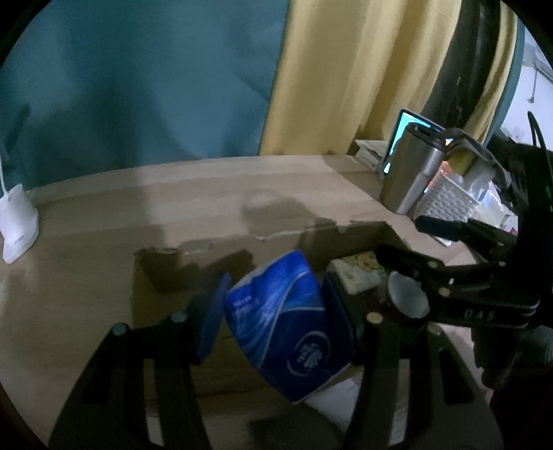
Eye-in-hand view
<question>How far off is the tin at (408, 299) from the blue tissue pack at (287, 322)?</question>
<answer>approximately 0.126 m</answer>
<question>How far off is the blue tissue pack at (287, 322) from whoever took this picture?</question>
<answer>approximately 0.096 m</answer>
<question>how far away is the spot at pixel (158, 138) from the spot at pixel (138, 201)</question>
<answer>approximately 0.124 m</answer>
